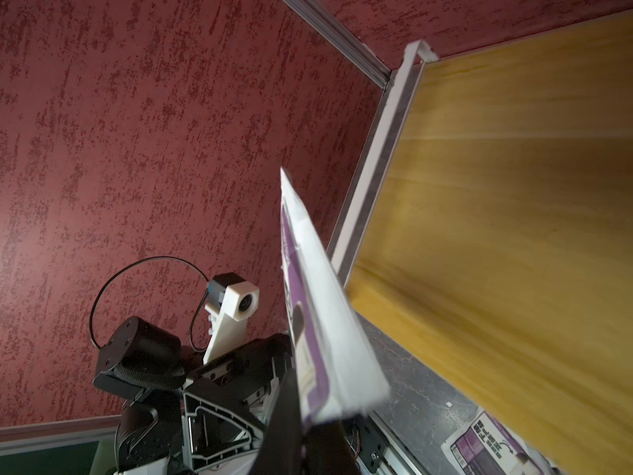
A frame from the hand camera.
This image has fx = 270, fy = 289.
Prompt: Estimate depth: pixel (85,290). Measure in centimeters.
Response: 52.5cm

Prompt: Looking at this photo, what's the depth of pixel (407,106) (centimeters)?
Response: 22.5cm

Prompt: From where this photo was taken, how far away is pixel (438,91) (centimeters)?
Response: 20.8cm

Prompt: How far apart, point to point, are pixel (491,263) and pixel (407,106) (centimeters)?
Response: 13.7cm

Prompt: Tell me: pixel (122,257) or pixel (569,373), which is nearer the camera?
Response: pixel (569,373)

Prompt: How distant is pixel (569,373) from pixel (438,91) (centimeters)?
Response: 18.0cm

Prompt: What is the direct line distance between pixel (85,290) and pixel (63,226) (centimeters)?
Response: 13.2cm

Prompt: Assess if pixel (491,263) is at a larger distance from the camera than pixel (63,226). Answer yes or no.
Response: no

